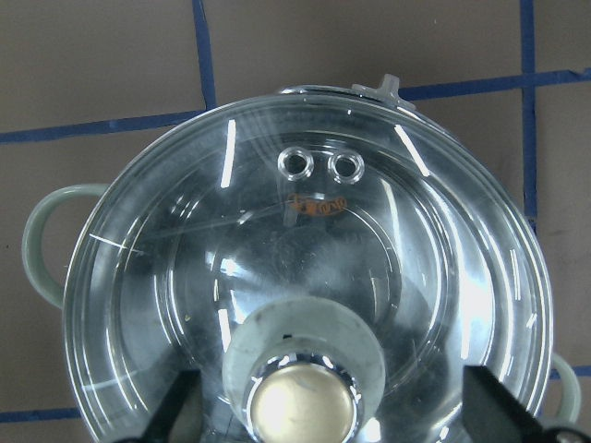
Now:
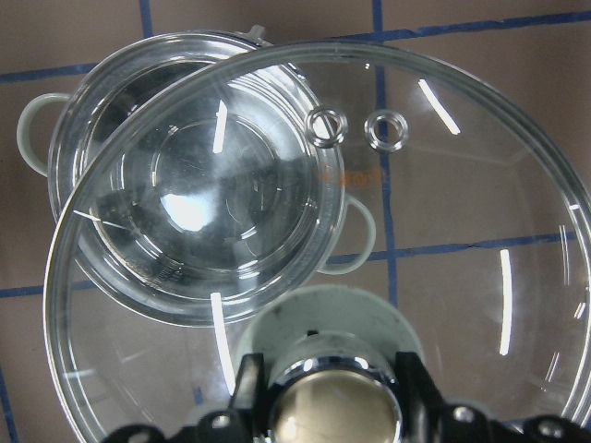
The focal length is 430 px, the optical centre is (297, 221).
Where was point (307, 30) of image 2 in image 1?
[428, 73]
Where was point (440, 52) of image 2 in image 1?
out of view
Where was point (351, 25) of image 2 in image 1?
[491, 65]
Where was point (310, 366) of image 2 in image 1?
moved
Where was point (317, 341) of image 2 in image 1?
moved
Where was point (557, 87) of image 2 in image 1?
out of view
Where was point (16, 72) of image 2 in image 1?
[27, 130]
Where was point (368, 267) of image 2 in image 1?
hidden
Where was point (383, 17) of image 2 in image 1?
[536, 55]
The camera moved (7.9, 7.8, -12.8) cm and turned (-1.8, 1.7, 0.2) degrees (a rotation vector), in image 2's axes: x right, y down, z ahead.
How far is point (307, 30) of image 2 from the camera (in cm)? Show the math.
Same point in image 1: (428, 73)
Lens distortion: small
With the camera's turn undone = (428, 73) rotated by (1.8, -1.7, -0.2) degrees = (415, 59)
Parallax in x = 415 - 307 = 108 px
Pixels from centre = 415 - 297 = 118 px
Depth = (focal length × move right - pixels from centre × move ahead) / parallax = (430 × 7.9 - 118 × (-12.8)) / 108 = (3397 - (-1510.4)) / 108 = 4907.4 / 108 = 45.4 cm
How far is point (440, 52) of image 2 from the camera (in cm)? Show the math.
Same point in image 1: out of view, so can't triangulate
Depth ≈ 45.3 cm
